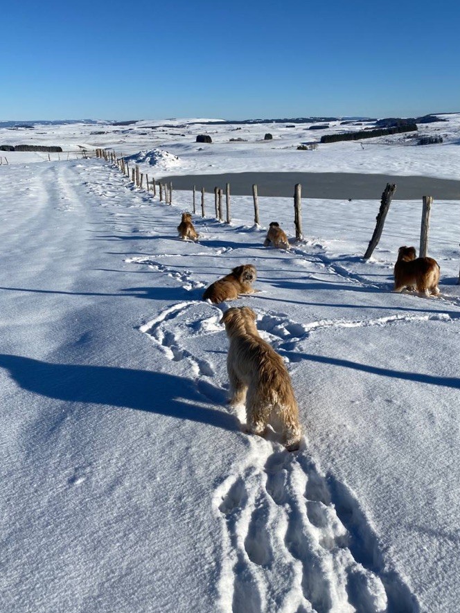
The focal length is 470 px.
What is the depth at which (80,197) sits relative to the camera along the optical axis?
26.4 m

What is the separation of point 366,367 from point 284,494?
2.20 metres

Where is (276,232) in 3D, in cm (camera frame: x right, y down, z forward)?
(123, -197, 1241)

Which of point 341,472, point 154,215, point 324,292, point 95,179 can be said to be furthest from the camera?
point 95,179

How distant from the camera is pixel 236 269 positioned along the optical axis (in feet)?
26.5

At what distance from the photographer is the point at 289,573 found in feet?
8.65

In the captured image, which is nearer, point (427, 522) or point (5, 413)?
point (427, 522)

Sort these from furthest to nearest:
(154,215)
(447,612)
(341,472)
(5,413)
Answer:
(154,215)
(5,413)
(341,472)
(447,612)

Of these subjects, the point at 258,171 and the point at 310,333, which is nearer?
the point at 310,333

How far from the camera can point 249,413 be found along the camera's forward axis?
148 inches

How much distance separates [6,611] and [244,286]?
19.5 ft

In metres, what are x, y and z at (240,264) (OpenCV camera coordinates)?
(0.26, -1.00, 11.09)

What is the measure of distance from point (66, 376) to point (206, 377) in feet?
4.82

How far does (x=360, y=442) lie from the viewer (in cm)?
374

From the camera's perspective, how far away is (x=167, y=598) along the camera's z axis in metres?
2.48

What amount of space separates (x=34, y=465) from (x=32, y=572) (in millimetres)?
1002

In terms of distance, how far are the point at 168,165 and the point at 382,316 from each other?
42.1 m

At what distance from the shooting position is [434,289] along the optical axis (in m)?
7.85

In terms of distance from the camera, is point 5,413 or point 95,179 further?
point 95,179

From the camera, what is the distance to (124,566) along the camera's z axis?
2663 millimetres

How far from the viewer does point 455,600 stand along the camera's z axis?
244 centimetres

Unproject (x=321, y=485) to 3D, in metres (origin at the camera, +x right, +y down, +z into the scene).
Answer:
(0.65, 1.27, 3.31)

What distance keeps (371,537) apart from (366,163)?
1751 inches
